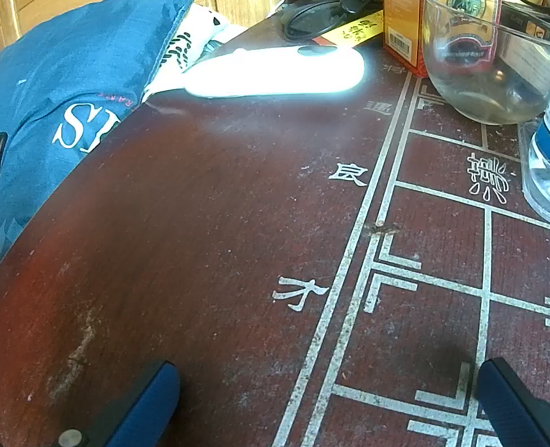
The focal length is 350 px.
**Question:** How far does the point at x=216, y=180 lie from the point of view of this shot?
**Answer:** 0.103 m

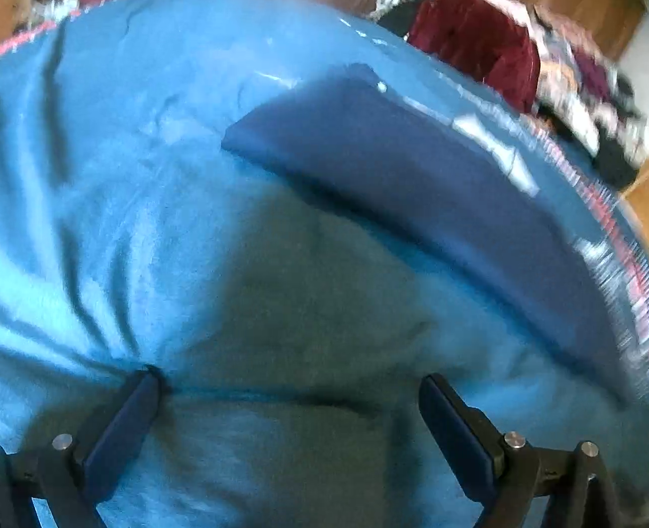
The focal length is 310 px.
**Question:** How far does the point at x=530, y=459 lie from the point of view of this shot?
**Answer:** 0.057 m

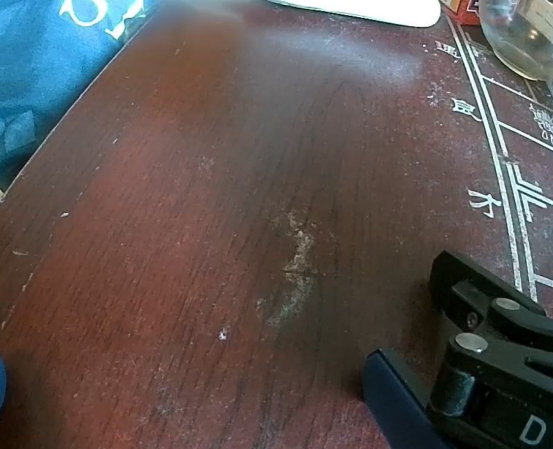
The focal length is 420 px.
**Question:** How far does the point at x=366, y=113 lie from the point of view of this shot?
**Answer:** 0.095 m

